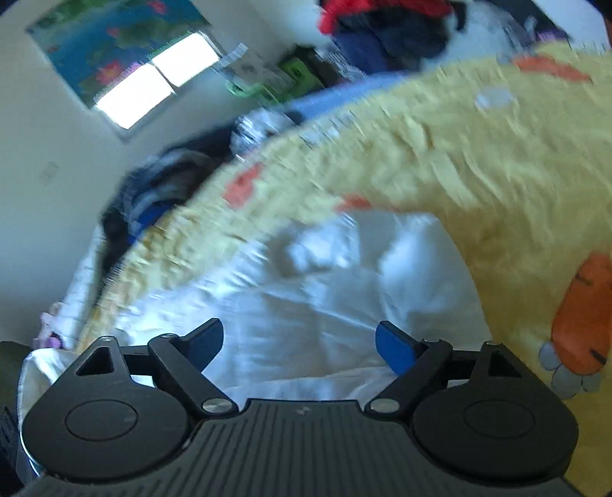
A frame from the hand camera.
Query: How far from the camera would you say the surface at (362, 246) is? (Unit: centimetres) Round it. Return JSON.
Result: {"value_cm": 19}
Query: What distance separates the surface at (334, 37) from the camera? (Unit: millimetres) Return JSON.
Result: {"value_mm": 1158}
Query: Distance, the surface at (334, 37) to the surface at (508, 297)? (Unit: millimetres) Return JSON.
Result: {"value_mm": 1553}
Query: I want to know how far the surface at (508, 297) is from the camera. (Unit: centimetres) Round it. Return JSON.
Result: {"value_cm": 14}
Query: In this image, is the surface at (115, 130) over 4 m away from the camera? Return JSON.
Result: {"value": false}
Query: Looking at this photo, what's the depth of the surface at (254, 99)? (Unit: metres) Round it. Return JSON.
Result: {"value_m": 1.97}
